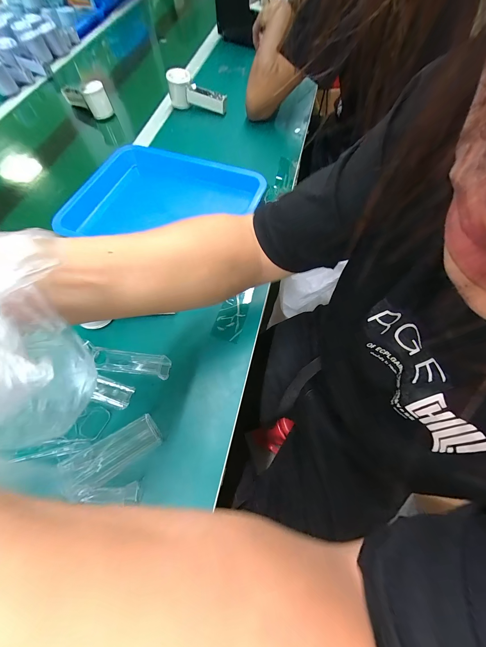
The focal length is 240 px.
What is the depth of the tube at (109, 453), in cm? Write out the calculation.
Edges: (66, 493), (161, 439)
Physical size ~ 12.9 cm
Size in pixels = sqrt((161 - 66)**2 + (493 - 439)**2) = 109 px
Depth = focal length * physical size / size in pixels = 240 * 12.9 / 109 = 28.4 cm
